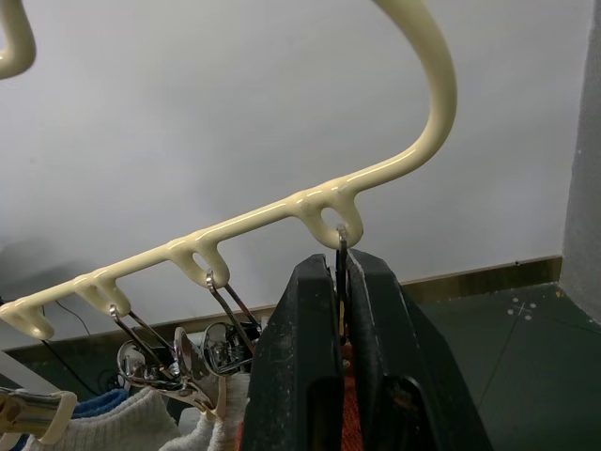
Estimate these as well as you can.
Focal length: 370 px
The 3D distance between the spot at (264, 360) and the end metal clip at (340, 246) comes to 1.7in.
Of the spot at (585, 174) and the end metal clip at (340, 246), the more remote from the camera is the spot at (585, 174).
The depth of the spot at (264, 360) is 2.6in.
